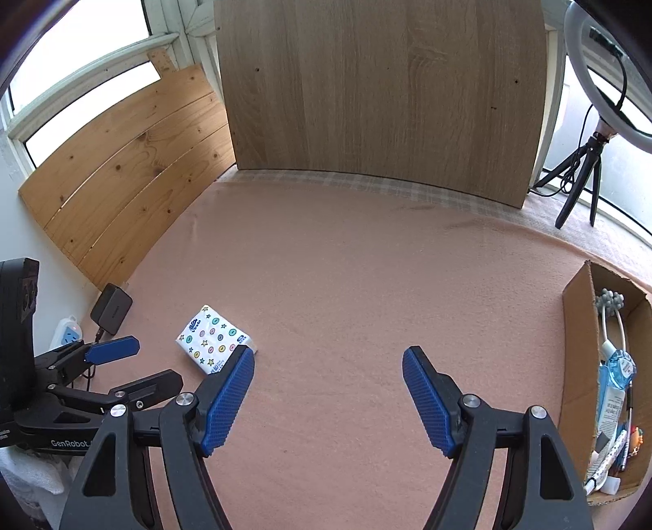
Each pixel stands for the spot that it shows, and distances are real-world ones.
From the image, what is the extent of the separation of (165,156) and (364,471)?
546mm

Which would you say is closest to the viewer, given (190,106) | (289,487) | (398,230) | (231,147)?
(289,487)

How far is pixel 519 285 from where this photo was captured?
23.5 centimetres

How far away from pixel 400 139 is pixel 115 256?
49.5cm

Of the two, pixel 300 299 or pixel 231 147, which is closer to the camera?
pixel 300 299

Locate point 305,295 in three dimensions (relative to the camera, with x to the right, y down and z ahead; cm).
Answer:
(-2.4, 1.4, 26.8)

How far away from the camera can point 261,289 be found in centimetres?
28.1

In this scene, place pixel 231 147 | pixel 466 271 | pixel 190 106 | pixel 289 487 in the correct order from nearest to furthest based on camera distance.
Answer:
pixel 289 487
pixel 466 271
pixel 190 106
pixel 231 147

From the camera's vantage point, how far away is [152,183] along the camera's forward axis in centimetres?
34.4

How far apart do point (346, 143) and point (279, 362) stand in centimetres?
34.3

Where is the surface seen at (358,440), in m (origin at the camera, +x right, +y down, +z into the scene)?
(0.026, 0.130, 0.178)

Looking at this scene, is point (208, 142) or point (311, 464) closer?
point (311, 464)

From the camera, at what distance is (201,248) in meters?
0.338

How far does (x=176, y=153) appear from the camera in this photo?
1.217ft

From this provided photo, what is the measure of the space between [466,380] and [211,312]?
0.842ft

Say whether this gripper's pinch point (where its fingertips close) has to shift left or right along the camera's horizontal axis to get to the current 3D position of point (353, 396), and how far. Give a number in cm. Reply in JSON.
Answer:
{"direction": "right", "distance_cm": 2.1}

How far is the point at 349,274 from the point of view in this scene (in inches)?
10.90

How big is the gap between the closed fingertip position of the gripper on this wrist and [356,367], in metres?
0.099

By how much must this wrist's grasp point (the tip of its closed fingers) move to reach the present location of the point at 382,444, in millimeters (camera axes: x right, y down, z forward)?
(44, 97, 43)

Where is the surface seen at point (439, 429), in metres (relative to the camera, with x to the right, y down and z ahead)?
(0.037, 0.048, 0.066)

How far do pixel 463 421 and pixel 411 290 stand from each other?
0.200m

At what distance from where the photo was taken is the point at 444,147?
0.310m

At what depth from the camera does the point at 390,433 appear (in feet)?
0.582

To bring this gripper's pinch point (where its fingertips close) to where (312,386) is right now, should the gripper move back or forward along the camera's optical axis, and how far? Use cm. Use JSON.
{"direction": "forward", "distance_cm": 8.1}

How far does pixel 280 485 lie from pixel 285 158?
1.586ft

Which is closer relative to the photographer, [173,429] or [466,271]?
[173,429]

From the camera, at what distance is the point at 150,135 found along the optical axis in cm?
31.3
